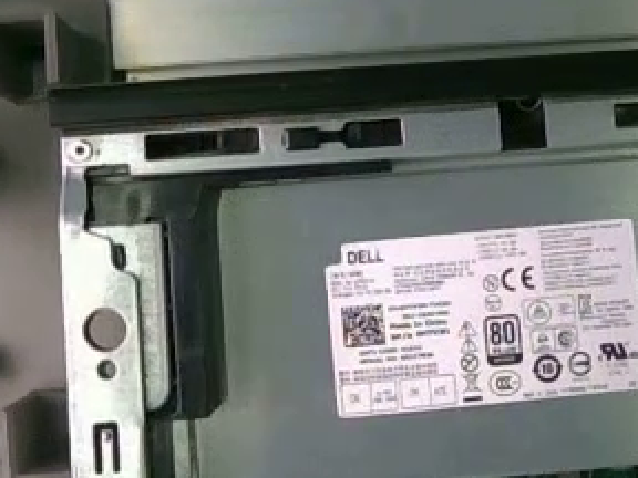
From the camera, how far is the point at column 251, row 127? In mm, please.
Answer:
207
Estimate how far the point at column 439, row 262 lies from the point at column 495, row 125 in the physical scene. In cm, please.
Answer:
3.6
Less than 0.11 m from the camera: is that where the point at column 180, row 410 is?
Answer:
no
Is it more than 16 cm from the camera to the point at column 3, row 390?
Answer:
yes
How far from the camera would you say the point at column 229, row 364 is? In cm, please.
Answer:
21.6
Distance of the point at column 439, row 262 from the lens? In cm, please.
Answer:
21.5
